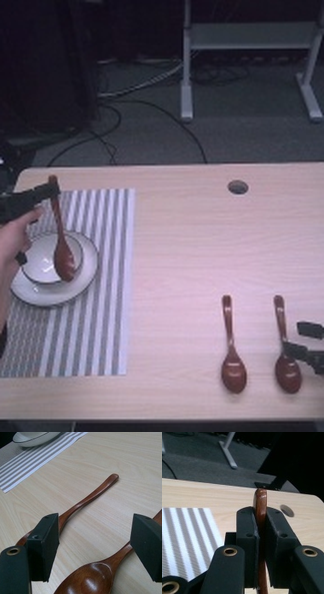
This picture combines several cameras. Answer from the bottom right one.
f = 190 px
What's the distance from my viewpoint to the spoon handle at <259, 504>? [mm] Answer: Roughly 97 millimeters.
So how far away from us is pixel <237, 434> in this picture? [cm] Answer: Roughly 242.5 centimeters.
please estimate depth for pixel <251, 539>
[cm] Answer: Roughly 7.8 centimeters.
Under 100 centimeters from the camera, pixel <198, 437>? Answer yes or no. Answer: No.
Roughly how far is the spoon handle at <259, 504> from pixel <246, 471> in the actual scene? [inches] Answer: Roughly 78.3 inches.
